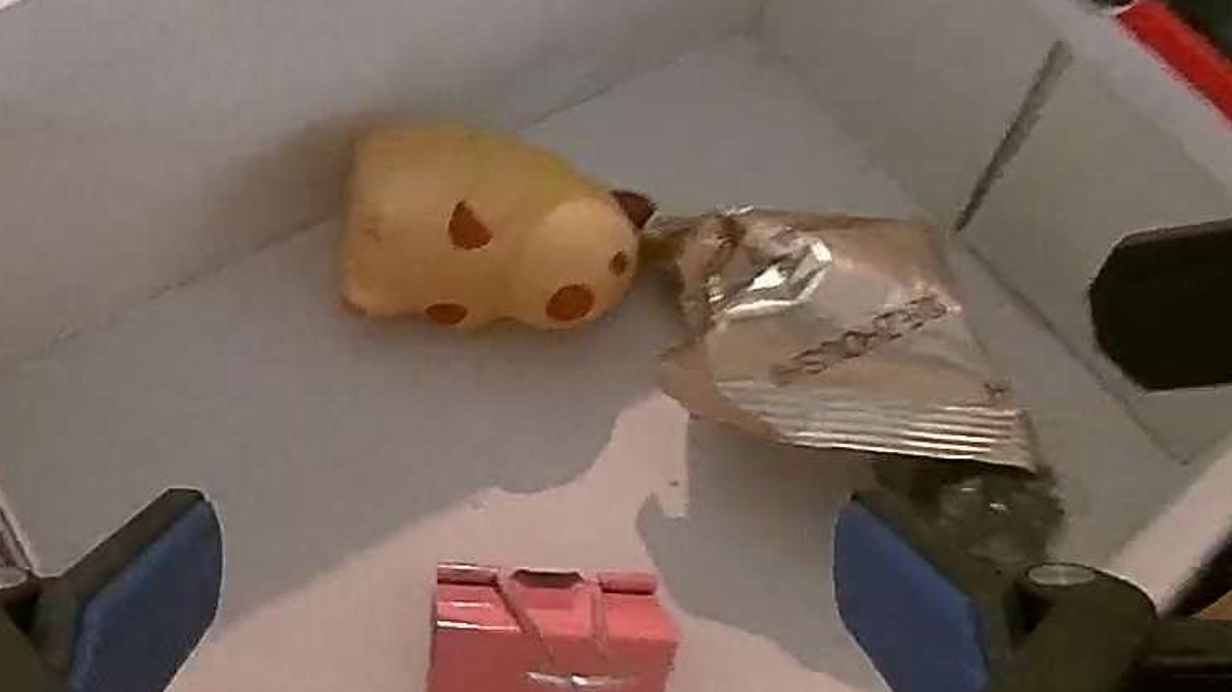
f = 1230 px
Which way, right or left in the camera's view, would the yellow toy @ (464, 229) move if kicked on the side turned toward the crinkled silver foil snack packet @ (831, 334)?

Left

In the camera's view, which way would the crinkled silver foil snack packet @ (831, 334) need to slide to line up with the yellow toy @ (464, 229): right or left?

Left

